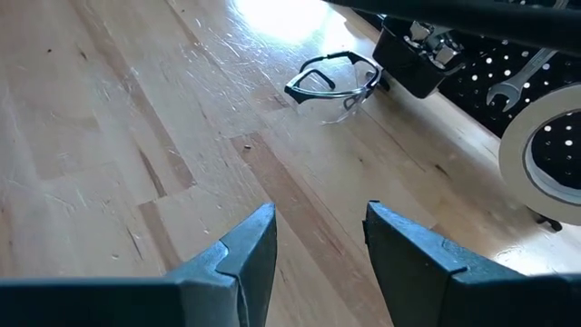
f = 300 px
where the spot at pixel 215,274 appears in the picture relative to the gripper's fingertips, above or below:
below
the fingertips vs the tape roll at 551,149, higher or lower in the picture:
lower
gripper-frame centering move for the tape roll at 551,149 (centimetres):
right by 29.4, then down by 4.9
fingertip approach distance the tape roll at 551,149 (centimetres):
23.6
